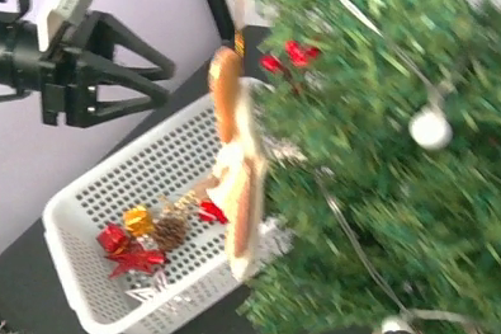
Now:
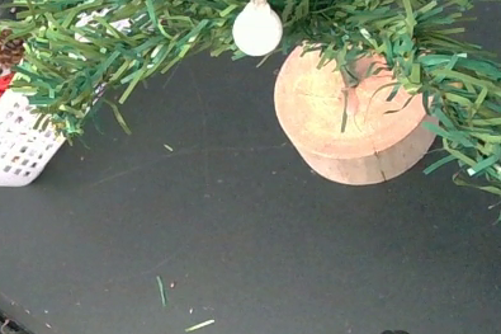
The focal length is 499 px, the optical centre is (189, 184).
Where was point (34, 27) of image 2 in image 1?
[268, 286]
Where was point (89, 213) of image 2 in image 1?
out of view
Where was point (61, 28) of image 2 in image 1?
[285, 293]
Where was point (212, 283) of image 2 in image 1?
out of view
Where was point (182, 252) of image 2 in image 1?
out of view
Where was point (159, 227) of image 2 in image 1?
out of view
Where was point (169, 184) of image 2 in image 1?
out of view
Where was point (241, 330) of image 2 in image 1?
out of view
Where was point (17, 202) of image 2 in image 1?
out of view
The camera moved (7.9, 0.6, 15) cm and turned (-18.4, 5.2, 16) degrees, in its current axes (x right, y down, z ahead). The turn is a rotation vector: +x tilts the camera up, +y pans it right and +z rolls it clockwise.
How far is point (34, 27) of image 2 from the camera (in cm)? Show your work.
Same point in image 1: (268, 286)
Lens distortion: small
Corrected for the turn = (268, 286) rotated by (18.4, -5.2, -16) degrees = (224, 107)
Parallax in x = 224 - 34 = 190 px
Pixels from centre = 224 - 189 = 35 px
Depth = (focal length * move right - pixels from centre * move ahead) / parallax = (499 * 7.9 - 35 * 15) / 190 = (3942.1 - 525) / 190 = 3417.1 / 190 = 18.0 cm
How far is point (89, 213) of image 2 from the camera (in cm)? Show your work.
Same point in image 1: out of view, so can't triangulate
Estimated depth: about 41.7 cm
